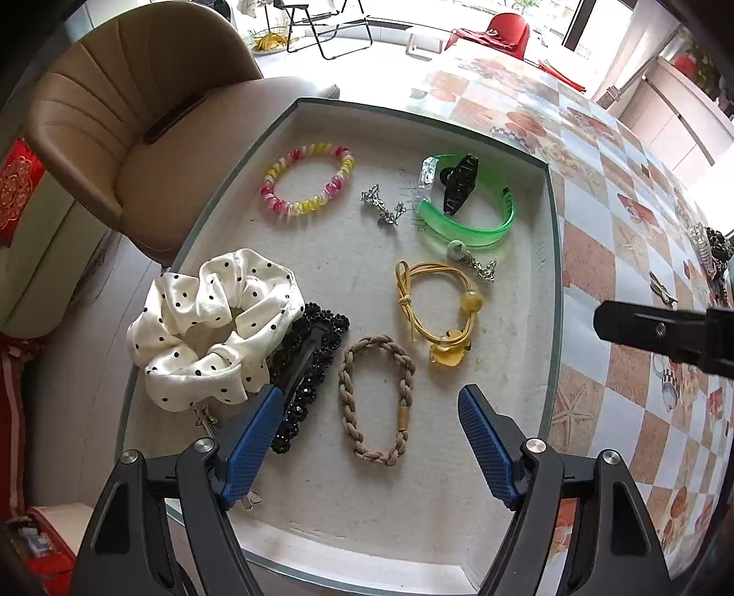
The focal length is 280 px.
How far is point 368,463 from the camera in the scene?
0.131m

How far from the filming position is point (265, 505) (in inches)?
4.77

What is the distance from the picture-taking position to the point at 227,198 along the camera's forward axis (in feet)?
0.497

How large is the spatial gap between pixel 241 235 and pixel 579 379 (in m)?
0.248

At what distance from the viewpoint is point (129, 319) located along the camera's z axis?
713 millimetres

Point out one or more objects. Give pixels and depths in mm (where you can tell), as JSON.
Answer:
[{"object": "shallow grey tray", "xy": [553, 274], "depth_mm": 141}, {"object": "polka-dot scrunchie", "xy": [215, 321], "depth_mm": 122}, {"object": "black beaded clip", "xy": [307, 366], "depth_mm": 138}, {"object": "pink-yellow coil bracelet", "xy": [307, 181]}, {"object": "green bangle", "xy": [477, 234]}, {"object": "tan armchair", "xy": [128, 137]}]

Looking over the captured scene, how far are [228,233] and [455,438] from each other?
18.2cm

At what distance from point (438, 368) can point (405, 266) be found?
59mm

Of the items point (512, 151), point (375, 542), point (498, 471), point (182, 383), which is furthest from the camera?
point (512, 151)

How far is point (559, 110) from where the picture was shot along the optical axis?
258 millimetres

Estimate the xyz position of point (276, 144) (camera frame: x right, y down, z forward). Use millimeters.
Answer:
(-70, -126, 176)

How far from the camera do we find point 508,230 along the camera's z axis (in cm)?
17.9

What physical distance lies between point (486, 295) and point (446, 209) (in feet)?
0.206

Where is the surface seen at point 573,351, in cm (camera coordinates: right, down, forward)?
(14.1, 2.6, 15.8)

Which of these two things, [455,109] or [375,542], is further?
[455,109]

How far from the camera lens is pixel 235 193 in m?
0.156

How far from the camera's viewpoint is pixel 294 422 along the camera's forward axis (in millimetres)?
129

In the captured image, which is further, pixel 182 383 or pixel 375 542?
pixel 375 542
